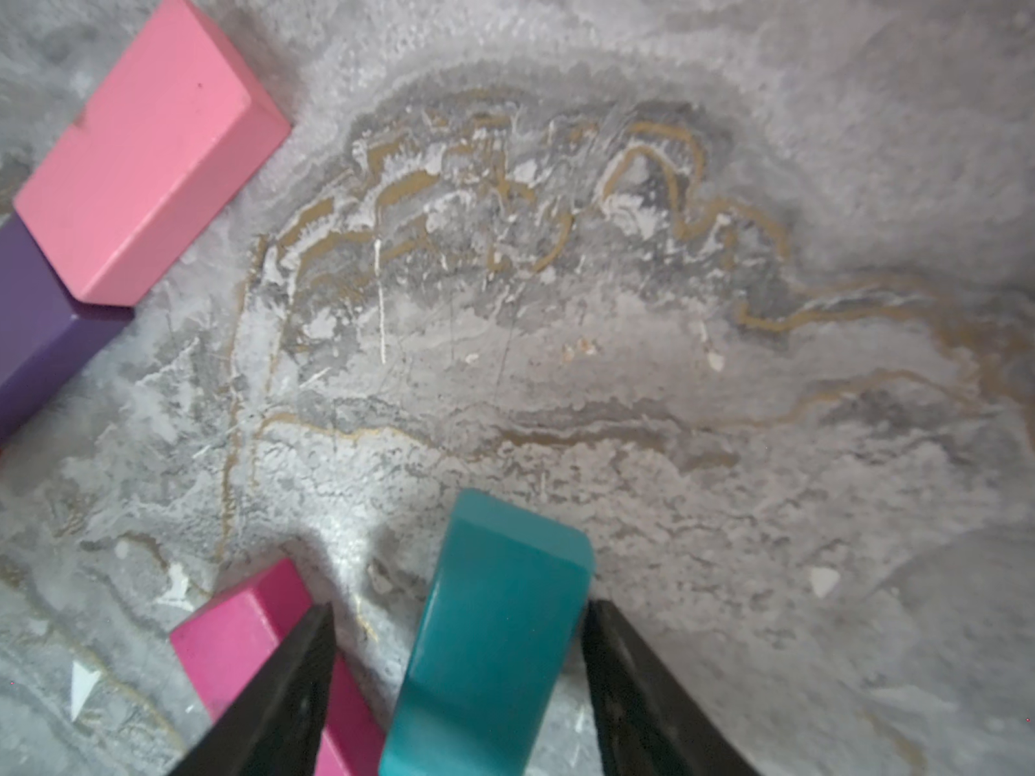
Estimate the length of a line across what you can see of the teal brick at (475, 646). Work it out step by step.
True size ≈ 2.8 cm
Opposite edges: (418, 630), (559, 671)
Apparent size = √((559 − 418)² + (671 − 630)²) = 147 px
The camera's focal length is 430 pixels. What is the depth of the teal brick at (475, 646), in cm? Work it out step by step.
Distance from the camera = focal length × true size ÷ apparent size = 430 × 2.8 ÷ 147 = 8.2 cm
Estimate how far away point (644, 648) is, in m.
0.079
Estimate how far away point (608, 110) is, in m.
0.088
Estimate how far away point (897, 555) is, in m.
0.085
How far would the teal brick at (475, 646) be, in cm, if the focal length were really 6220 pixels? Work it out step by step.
Distance from the camera = focal length × true size ÷ apparent size = 6220 × 2.8 ÷ 147 = 118.5 cm
